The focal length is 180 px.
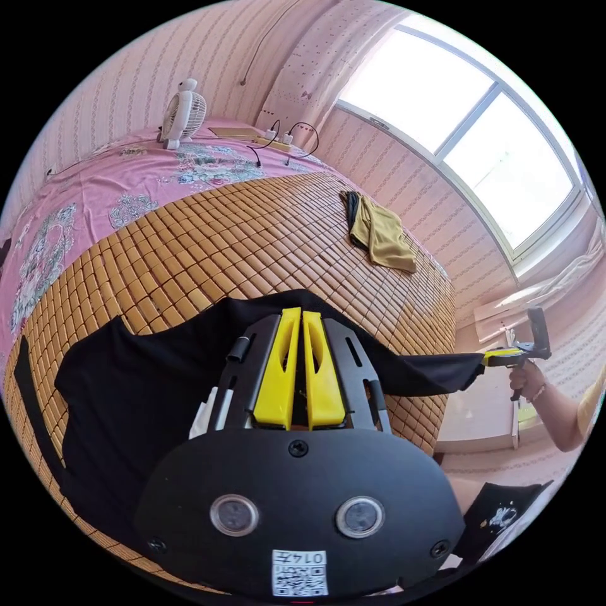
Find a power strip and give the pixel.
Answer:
(278,146)

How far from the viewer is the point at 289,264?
335mm

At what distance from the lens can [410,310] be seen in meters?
0.433

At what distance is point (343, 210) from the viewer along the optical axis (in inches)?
21.11

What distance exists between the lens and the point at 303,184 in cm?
52.4

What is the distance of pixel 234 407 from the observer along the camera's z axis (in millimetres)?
60

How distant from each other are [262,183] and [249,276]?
34.8 cm

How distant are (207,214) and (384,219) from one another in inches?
21.84

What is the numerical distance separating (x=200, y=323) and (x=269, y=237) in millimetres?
226

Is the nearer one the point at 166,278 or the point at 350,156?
the point at 166,278

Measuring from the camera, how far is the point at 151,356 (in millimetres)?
162

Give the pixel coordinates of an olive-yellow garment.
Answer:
(382, 237)

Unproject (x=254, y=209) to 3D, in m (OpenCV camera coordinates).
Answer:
(-0.124, -0.231, 0.369)

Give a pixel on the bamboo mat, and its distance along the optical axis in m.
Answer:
(221, 233), 0.301 m

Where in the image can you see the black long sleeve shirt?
[145,391]

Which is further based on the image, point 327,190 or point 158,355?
point 327,190

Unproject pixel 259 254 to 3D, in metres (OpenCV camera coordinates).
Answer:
(-0.088, -0.102, 0.317)

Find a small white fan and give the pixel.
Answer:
(183, 114)

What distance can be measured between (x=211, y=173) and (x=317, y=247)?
0.390 metres

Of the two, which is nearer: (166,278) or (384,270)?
(166,278)

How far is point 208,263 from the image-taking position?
26.5 cm

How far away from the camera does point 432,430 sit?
295mm
